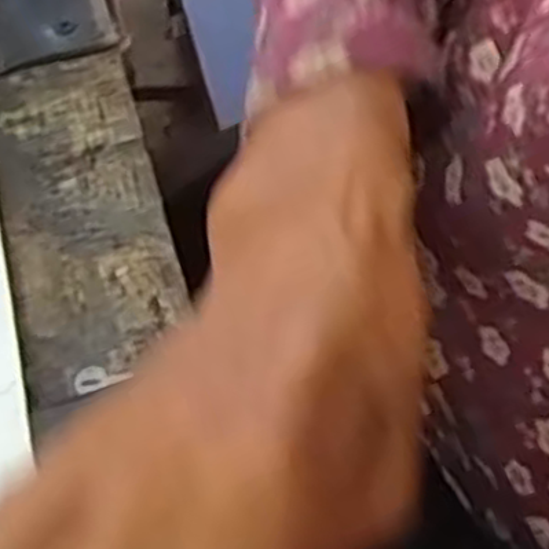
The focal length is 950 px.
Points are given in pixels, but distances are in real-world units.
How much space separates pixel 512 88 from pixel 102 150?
146mm

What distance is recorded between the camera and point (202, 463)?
0.573 ft

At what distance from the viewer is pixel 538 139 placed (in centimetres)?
22.9

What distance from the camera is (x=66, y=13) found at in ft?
1.164

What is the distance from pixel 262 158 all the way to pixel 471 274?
7.7 cm

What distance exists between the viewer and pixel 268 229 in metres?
0.224

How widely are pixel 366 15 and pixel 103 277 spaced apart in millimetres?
114

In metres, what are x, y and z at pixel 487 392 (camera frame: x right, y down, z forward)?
(0.062, 0.035, 0.291)

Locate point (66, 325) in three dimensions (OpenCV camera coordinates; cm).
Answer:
(-6.4, 1.6, 28.8)

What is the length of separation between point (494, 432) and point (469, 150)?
85mm

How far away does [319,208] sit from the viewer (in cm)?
21.9

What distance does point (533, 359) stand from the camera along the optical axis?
27.9 centimetres

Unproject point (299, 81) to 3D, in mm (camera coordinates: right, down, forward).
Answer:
(6, -49, 246)

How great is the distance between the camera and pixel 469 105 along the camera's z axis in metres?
0.267

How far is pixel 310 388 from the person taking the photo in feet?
0.598

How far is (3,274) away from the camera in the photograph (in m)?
0.296
